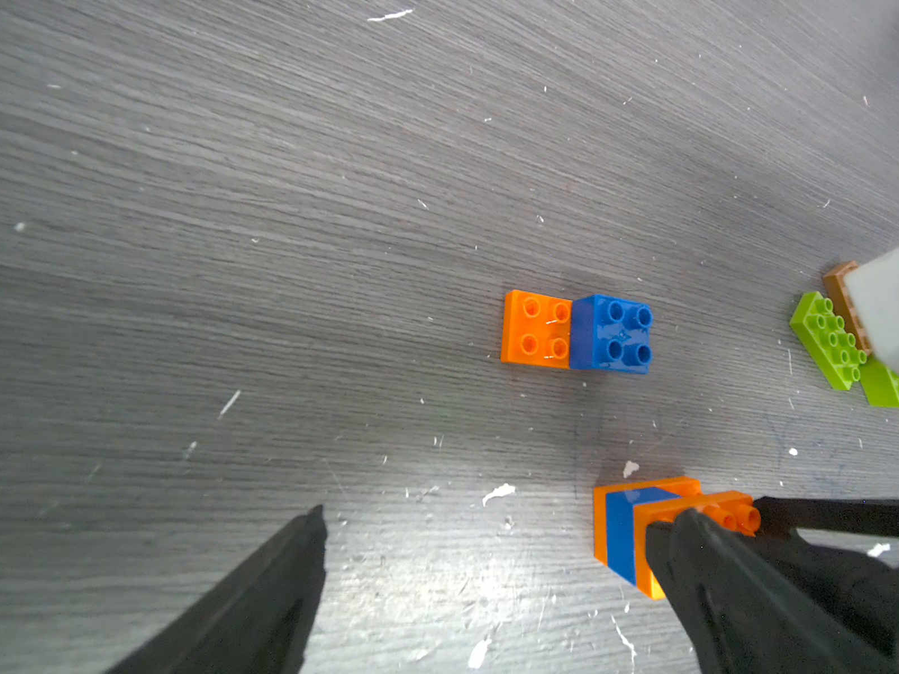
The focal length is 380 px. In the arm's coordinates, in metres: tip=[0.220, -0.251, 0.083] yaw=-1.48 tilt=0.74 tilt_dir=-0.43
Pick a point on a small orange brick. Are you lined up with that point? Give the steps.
Small orange brick: at (537, 314)
Going straight down, the gripper lands at: (419, 479)
Error right in the image ≈ 0.050 m
Error up in the image ≈ 0.068 m
Image right, in the arm's axes = (cos(yaw), sin(yaw)) = (cos(-1.48), sin(-1.48)) = (0.091, -0.996)
Image up, in the arm's axes = (-sin(yaw), cos(yaw)) = (0.996, 0.091)
Move = error right × image right + error up × image up = 0.050 × (0.091, -0.996) + 0.068 × (0.996, 0.091) = (0.072, -0.044) m
New position = tip + move = (0.220, -0.251) + (0.072, -0.044) = (0.292, -0.295) m
Length of the move = √(0.072² + (-0.044)²) = 0.084 m
Lined up (within 0.02 m)? 0.084 ≥ 0.02, so no
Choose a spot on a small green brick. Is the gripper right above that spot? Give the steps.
Small green brick: at (814, 324)
Going straight down, the gripper lands at: (419, 479)
Error right in the image ≈ 0.269 m
Error up in the image ≈ 0.076 m
Image right, in the arm's axes = (cos(yaw), sin(yaw)) = (cos(-1.48), sin(-1.48)) = (0.091, -0.996)
Image up, in the arm's axes = (-sin(yaw), cos(yaw)) = (0.996, 0.091)
Move = error right × image right + error up × image up = 0.269 × (0.091, -0.996) + 0.076 × (0.996, 0.091) = (0.100, -0.261) m
New position = tip + move = (0.220, -0.251) + (0.100, -0.261) = (0.320, -0.512) m
Length of the move = √(0.100² + (-0.261)²) = 0.280 m
Lined up (within 0.02 m)? 0.280 ≥ 0.02, so no
